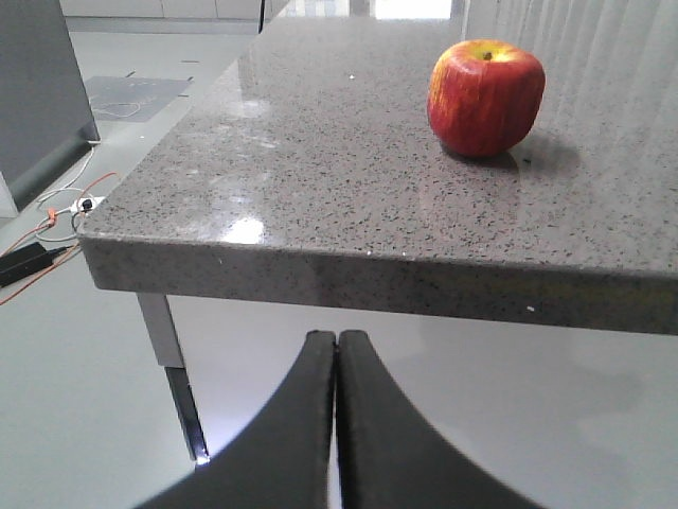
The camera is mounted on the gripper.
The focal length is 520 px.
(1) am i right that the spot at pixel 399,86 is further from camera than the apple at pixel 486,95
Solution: yes
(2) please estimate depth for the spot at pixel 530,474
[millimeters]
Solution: about 348 millimeters
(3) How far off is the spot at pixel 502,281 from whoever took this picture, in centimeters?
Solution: about 26.0 centimeters
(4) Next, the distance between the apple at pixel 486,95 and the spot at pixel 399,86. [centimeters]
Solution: about 16.9 centimeters
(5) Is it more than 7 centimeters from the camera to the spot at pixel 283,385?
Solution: yes
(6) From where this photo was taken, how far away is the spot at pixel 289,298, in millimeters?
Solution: about 285 millimeters
